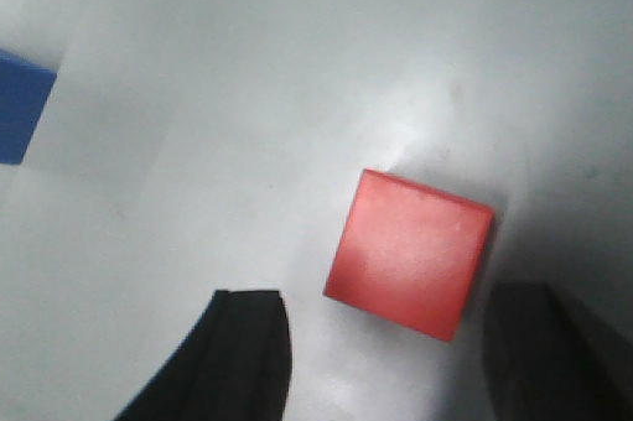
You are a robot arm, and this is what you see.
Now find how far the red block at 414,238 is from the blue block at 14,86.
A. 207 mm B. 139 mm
B

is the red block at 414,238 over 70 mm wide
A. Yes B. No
B

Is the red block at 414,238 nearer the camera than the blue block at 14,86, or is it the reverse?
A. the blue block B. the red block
B

